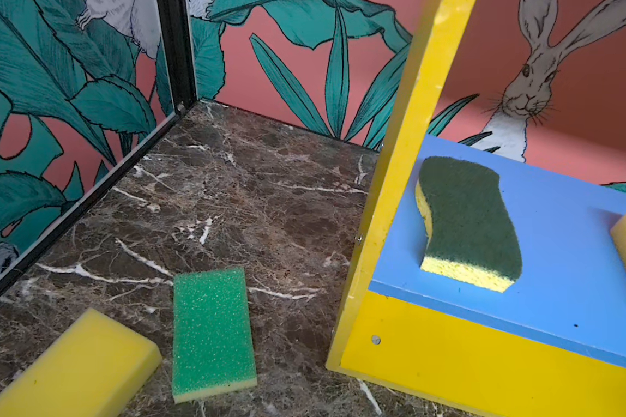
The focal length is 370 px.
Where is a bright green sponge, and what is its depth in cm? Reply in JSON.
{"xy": [212, 332], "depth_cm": 34.1}
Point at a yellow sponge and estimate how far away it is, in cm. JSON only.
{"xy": [73, 389], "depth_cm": 28.0}
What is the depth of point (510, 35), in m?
0.500
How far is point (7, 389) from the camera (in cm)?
27.2
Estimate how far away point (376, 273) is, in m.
0.261
